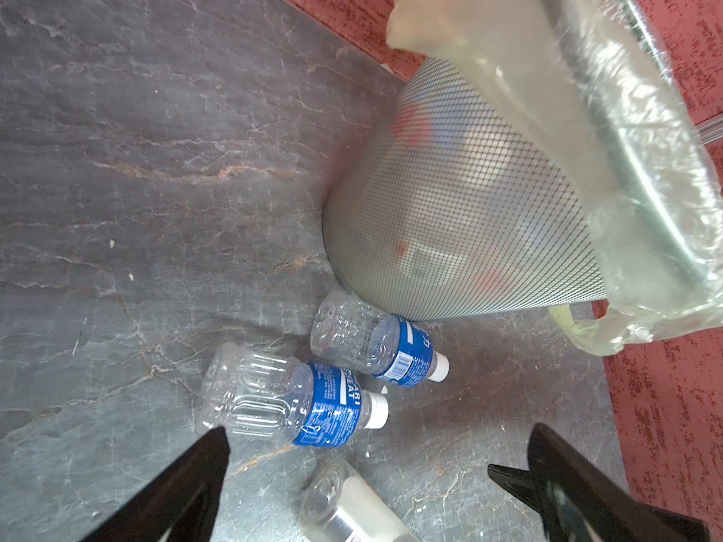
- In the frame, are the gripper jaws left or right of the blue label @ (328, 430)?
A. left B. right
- B.
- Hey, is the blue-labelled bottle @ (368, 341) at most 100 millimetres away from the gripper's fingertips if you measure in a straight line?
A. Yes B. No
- B.
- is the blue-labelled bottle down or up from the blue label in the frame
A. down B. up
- B.
